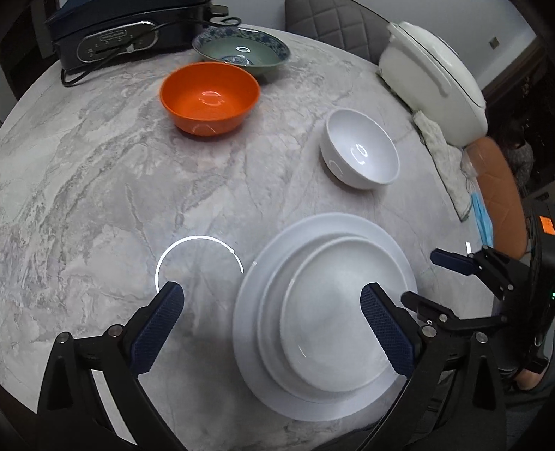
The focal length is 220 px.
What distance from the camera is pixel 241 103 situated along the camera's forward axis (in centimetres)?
23.1

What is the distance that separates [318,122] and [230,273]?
23.7 cm

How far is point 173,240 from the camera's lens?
7.28 inches

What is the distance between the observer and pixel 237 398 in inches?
6.14

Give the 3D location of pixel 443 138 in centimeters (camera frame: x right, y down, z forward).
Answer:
(36.2, -18.6, 34.5)

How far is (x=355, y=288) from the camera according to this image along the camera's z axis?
0.21m

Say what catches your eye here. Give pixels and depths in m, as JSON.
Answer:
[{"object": "rumpled cloth", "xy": [444, 163], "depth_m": 0.352}]

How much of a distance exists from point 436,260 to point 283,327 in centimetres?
17.2

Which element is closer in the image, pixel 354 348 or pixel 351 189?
pixel 354 348

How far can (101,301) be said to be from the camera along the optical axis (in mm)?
145

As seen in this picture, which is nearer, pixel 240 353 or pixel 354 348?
pixel 240 353

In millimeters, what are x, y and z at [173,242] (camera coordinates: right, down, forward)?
(-95, 16, 185)

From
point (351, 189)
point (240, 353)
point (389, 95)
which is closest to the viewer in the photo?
point (240, 353)

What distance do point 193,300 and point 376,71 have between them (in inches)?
25.11

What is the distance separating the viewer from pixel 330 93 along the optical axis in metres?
0.32

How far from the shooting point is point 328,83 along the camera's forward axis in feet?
1.10

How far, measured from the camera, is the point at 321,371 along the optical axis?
16.1 centimetres

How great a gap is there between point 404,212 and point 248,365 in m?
0.28
